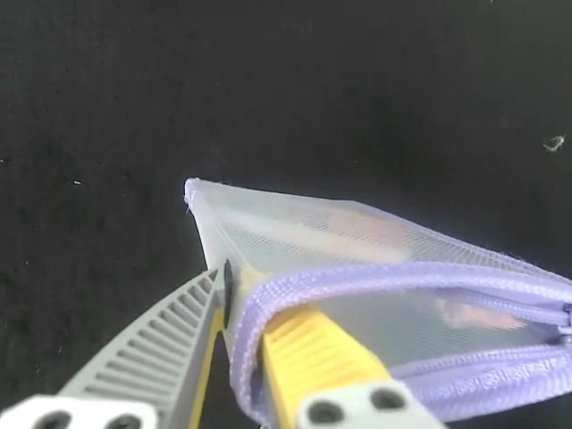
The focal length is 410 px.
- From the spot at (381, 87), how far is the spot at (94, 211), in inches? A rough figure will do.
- Roughly 9 in in a straight line.
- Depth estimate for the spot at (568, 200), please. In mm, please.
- About 350 mm from the camera.
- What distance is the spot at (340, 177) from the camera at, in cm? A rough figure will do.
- Depth: 31 cm.
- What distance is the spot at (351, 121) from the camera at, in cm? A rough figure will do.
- Around 31 cm.
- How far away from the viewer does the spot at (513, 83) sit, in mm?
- Looks like 344 mm.
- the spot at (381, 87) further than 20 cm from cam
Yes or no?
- Yes
